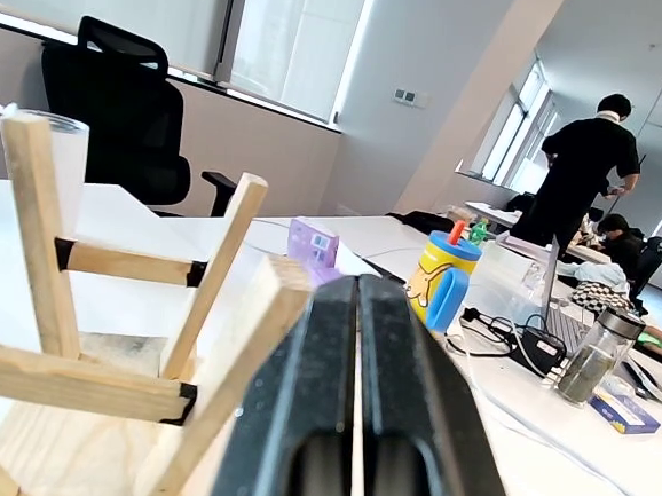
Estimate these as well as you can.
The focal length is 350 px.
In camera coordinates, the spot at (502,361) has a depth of 64.7 cm.
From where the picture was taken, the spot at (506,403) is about 52.2 cm away.
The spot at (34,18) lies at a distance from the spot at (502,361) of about 184.6 cm.
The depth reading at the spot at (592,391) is 57.2 cm.
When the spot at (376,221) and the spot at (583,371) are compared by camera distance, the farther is the spot at (376,221).
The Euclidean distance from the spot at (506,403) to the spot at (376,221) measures 94.8 cm.
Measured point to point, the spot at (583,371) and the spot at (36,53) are 178.8 cm apart.
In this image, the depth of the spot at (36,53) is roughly 123.7 cm.
